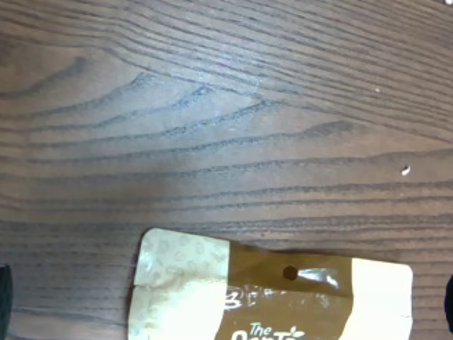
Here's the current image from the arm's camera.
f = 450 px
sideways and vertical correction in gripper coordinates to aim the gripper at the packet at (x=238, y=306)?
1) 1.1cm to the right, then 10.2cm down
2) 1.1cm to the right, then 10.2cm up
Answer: 1) 1.1cm to the right, then 10.2cm down
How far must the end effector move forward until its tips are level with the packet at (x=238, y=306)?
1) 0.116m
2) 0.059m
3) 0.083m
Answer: 3) 0.083m
